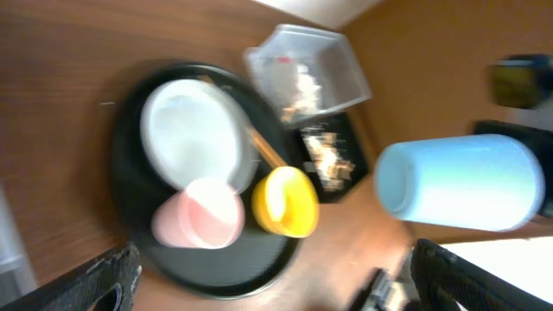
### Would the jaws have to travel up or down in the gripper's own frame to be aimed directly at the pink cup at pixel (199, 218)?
down

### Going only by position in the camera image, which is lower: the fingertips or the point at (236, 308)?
the point at (236, 308)

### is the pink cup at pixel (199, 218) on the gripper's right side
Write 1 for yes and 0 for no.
0

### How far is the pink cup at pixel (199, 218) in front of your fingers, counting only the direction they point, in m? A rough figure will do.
0.19 m

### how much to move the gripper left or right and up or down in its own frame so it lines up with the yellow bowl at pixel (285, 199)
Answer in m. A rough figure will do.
right 0.02 m / down 0.23 m

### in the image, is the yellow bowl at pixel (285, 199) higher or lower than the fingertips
higher

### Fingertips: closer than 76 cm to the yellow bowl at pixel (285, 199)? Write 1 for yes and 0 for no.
1

